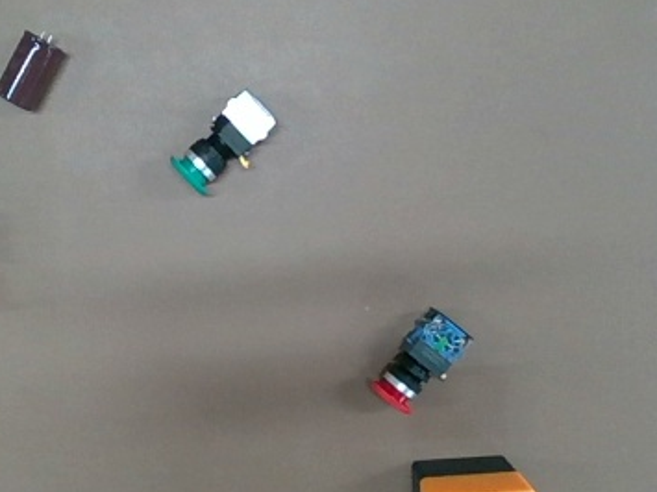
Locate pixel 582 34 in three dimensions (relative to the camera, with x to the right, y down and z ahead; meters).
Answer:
(0.186, -0.158, 0.562)

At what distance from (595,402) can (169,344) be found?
344 mm

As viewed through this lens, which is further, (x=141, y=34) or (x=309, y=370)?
(x=309, y=370)

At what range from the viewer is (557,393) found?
59.6cm

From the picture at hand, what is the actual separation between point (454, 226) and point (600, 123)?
0.438 feet

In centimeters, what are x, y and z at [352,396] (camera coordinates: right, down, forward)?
(1.8, 12.1, 57.8)

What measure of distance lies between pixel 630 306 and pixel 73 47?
47.5 centimetres

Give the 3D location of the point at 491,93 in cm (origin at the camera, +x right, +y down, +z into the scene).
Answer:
(12.0, -11.5, 56.0)

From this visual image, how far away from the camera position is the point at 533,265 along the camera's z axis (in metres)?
0.58

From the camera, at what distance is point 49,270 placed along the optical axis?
538mm

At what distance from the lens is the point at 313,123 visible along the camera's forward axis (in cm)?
54.7

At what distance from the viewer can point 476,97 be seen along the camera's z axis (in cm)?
55.9

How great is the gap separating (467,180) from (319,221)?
117 millimetres

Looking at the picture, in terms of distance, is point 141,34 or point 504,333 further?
point 504,333

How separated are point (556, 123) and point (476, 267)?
124 millimetres

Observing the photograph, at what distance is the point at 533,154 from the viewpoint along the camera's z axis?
569mm

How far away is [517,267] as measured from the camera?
57.9 centimetres

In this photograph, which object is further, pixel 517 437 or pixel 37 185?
pixel 517 437

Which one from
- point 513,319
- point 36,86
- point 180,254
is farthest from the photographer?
point 513,319

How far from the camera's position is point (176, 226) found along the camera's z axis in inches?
21.46

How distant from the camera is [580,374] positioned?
0.60m

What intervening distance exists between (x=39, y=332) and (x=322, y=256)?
232 millimetres

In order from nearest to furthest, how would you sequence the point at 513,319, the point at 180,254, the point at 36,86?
the point at 36,86 < the point at 180,254 < the point at 513,319
